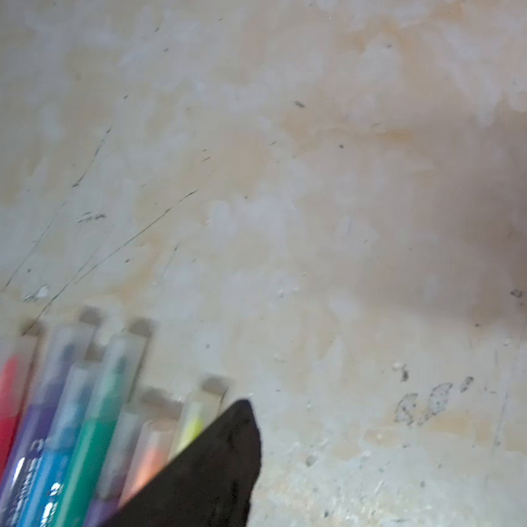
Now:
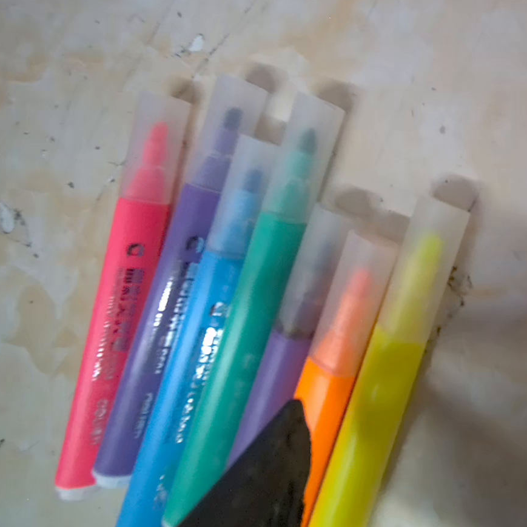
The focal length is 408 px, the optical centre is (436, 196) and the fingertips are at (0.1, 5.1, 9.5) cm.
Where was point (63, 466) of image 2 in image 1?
out of view
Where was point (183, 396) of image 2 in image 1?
out of view
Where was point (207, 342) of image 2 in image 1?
[45, 515]
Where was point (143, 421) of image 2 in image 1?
out of view
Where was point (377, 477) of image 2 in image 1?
out of view
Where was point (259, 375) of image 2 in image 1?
out of view
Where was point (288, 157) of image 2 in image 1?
[105, 377]
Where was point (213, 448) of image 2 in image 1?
out of view
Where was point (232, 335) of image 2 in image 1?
[63, 506]
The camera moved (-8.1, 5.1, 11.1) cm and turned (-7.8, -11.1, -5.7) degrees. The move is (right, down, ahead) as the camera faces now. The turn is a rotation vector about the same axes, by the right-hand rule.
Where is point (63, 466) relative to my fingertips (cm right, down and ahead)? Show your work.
Match in image 1: out of view, so can't triangulate
Estimated depth: about 14.0 cm
Right of the camera: about -12.9 cm
Down from the camera: about 8.6 cm
From the fingertips = (right, down, depth) - fingertips = (-12.9, 8.6, 14.0) - (0.1, 5.1, 9.5) = (-13.0, 3.5, 4.5) cm
Is that point where the fingertips would close? no
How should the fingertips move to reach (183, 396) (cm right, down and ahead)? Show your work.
Match in image 1: out of view, so can't triangulate
Estimated depth: about 13.0 cm
Right of the camera: about -8.1 cm
Down from the camera: about 5.9 cm
From the fingertips = (right, down, depth) - fingertips = (-8.1, 5.9, 13.0) - (0.1, 5.1, 9.5) = (-8.2, 0.8, 3.5) cm
Is that point where the fingertips would close? no
